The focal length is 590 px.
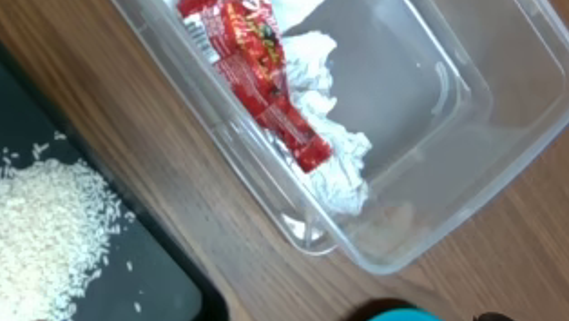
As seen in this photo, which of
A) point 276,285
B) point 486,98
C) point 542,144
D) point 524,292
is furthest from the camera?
point 524,292

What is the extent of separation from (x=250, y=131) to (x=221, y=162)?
8.5 cm

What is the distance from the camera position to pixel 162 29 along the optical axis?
0.375m

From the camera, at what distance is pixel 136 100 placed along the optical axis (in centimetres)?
39.3

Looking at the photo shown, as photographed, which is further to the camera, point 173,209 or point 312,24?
point 312,24

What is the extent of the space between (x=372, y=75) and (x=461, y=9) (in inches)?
2.89

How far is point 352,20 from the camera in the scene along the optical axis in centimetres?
43.9

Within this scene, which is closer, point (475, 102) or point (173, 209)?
point (173, 209)

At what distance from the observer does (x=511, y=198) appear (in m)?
0.488

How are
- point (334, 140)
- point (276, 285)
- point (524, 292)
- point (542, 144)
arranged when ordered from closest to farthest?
point (542, 144) < point (334, 140) < point (276, 285) < point (524, 292)

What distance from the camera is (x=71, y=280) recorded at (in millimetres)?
380

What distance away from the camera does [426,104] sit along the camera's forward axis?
1.506 ft

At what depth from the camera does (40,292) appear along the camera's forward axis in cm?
37.3

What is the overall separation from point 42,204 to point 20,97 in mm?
72

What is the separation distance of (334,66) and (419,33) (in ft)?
0.235

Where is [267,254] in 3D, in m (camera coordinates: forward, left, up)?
(0.426, 0.014, -0.066)

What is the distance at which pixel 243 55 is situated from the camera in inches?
14.55

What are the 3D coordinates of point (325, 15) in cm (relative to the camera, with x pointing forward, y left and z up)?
(43.2, -2.8, 10.5)

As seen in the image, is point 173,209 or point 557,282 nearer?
point 173,209

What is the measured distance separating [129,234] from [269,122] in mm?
121

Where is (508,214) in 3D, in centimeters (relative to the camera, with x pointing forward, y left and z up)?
(48.8, -16.9, -4.1)

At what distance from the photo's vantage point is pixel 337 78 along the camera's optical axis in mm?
437

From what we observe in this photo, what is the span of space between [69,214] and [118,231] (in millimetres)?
35
